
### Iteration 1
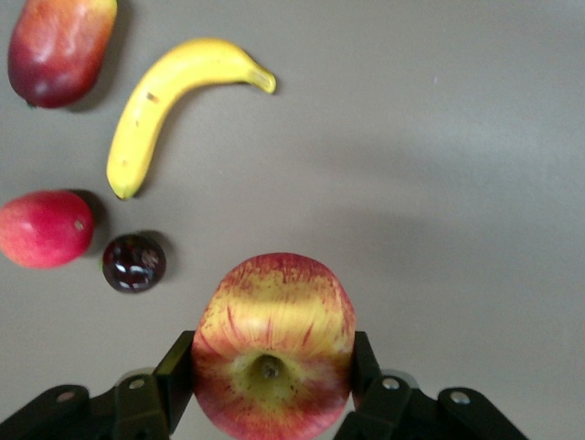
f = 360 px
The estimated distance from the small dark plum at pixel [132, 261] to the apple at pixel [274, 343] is 25.8 cm.
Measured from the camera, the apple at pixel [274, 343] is 12.3 cm away.
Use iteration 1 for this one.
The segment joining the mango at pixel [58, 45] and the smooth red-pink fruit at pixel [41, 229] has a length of 15.4 cm.

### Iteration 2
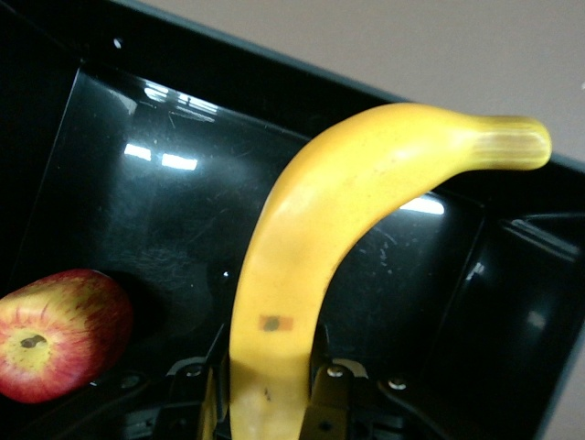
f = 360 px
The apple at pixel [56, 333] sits 18.5 cm from the camera.
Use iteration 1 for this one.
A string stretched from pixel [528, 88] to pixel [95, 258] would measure 48.4 cm.
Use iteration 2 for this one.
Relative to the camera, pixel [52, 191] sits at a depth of 24.9 cm.
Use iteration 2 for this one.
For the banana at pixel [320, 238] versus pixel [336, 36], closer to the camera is the banana at pixel [320, 238].
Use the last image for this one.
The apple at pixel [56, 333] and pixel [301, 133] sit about 18.4 cm from each other.
